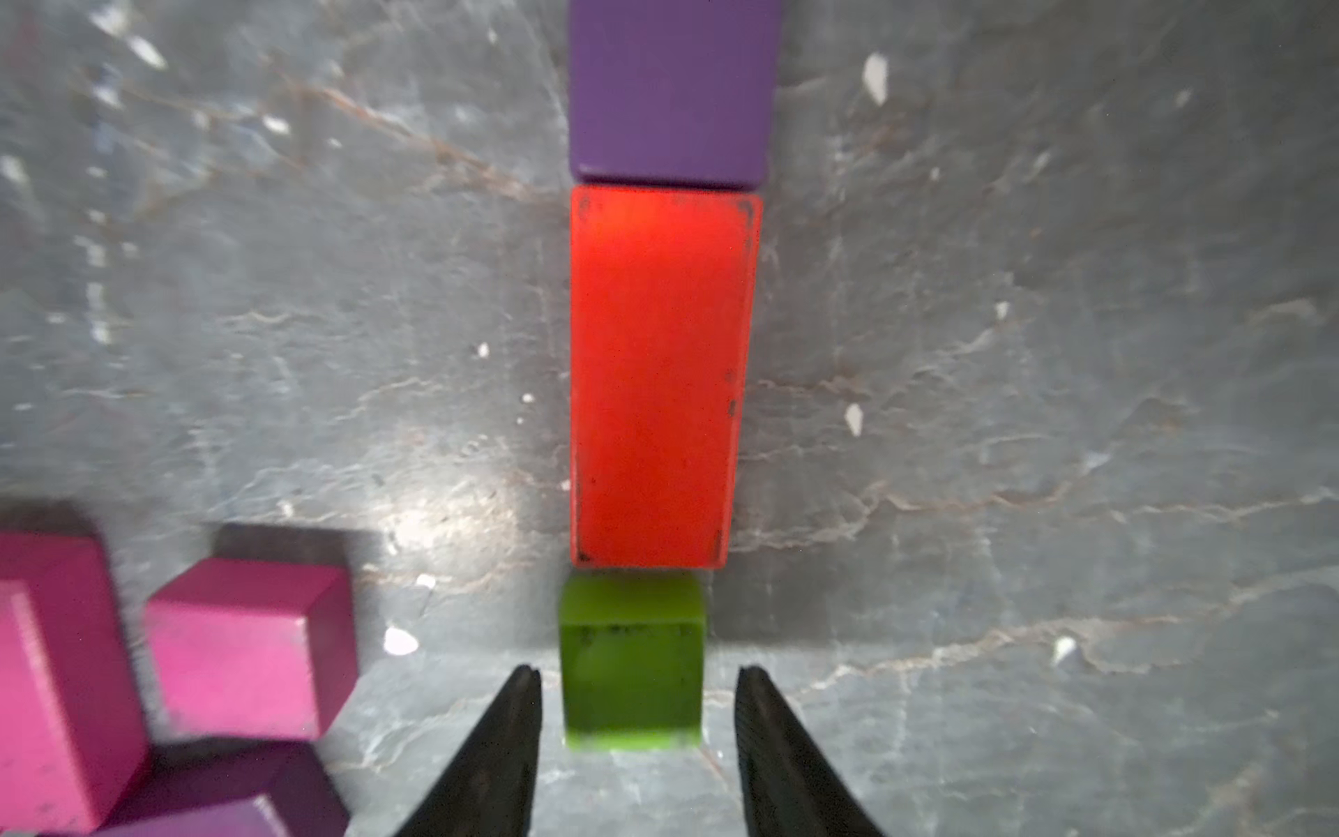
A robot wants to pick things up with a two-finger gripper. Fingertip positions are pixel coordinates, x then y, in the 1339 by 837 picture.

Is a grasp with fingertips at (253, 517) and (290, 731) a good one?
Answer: Yes

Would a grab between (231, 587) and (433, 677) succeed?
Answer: No

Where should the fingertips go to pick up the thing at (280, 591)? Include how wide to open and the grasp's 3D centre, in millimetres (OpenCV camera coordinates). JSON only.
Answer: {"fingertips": [[321, 534], [347, 721]], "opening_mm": 45, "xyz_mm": [-68, 44, 102]}

